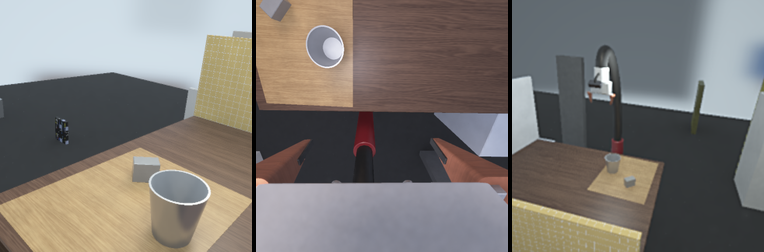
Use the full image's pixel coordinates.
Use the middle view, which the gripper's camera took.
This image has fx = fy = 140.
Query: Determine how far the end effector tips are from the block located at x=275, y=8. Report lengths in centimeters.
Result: 44
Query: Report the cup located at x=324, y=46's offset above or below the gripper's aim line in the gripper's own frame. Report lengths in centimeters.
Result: up: 9
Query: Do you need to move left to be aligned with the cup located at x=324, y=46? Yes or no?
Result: yes
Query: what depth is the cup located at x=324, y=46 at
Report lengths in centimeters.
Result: 42
